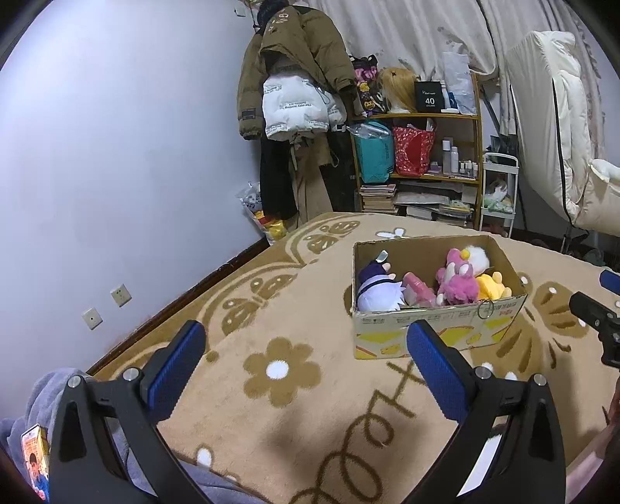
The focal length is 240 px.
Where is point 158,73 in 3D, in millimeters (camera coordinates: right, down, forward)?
(-740, -896, 763)

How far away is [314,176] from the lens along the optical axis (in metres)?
1.273

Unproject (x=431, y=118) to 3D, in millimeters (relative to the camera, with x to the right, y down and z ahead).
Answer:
(605, -656, 911)

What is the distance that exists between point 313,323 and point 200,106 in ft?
4.061

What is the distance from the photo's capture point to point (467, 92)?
28.69 inches

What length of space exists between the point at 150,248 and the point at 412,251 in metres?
1.134

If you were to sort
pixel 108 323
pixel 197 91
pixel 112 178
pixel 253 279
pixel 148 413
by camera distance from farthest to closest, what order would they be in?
pixel 197 91
pixel 108 323
pixel 112 178
pixel 253 279
pixel 148 413

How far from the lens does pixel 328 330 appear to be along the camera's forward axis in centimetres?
37.3

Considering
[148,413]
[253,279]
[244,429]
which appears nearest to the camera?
[148,413]

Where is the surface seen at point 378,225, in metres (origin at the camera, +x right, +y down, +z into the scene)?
(0.199, -0.078, 0.645)

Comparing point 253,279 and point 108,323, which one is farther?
point 108,323

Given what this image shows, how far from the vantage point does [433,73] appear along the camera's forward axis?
83.4 centimetres

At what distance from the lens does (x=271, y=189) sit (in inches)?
48.94

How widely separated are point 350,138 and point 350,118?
161mm

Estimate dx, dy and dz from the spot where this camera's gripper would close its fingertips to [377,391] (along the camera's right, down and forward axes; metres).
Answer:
(0.094, 0.148, 0.138)

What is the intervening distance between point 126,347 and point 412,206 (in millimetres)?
1693

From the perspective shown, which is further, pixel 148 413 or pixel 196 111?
pixel 196 111

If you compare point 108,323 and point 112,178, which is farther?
point 108,323

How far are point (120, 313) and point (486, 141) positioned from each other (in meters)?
2.164

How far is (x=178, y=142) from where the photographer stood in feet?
3.221

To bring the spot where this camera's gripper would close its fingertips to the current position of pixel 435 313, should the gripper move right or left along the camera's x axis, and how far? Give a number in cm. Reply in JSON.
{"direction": "right", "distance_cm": 14.7}

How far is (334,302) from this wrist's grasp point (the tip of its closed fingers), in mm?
301

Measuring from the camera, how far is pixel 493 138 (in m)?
0.825

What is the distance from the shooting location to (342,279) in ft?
1.556

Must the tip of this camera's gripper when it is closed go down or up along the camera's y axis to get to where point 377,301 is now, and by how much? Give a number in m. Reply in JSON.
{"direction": "down", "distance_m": 0.029}

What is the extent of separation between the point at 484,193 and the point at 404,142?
479 mm

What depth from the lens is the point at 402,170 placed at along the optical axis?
1117 mm
